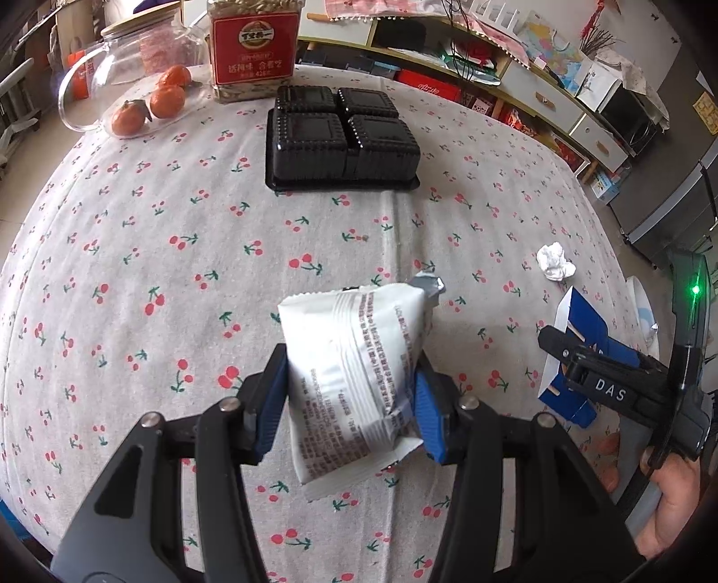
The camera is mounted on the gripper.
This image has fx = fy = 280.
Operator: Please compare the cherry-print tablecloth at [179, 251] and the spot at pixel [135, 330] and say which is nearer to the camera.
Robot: the spot at pixel [135, 330]
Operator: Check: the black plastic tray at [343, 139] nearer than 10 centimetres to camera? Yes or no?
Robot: no
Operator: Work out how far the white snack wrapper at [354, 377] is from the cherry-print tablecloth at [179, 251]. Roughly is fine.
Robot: roughly 13 centimetres
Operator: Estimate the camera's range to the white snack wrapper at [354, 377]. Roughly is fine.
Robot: roughly 9 centimetres
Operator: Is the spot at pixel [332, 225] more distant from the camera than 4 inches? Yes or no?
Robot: yes
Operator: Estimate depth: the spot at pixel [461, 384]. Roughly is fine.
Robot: roughly 14 centimetres
